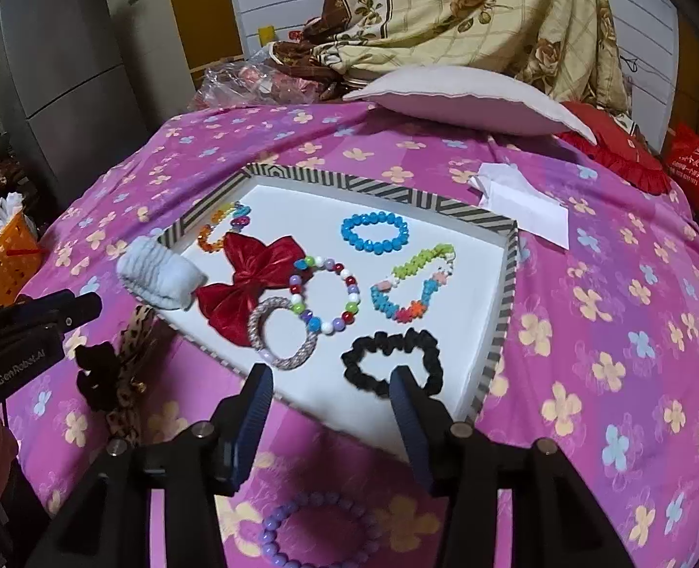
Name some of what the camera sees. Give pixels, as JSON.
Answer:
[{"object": "purple bead bracelet", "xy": [315, 538]}, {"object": "black scrunchie", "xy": [393, 361]}, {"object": "bedspread", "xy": [611, 332]}]

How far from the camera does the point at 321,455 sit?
0.170 metres

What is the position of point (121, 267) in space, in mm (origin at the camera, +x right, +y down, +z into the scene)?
(-206, -17, 216)

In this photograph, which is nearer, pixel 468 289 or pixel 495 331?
pixel 495 331

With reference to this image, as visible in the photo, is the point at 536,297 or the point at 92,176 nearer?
the point at 536,297

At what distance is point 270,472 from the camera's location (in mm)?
163

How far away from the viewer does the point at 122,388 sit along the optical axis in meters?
0.180

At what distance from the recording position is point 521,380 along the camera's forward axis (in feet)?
0.616

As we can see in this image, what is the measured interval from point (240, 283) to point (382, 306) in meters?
0.120

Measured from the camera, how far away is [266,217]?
332 millimetres

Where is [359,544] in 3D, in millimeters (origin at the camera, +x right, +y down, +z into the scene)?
(10, 155, 130)

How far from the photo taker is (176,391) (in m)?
0.201

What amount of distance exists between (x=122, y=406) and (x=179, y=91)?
165.6cm

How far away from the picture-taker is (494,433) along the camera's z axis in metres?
0.168

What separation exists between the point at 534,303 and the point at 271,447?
0.239 m

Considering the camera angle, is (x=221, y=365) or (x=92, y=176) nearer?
(x=221, y=365)

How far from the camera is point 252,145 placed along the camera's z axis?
498mm

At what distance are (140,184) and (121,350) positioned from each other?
435mm
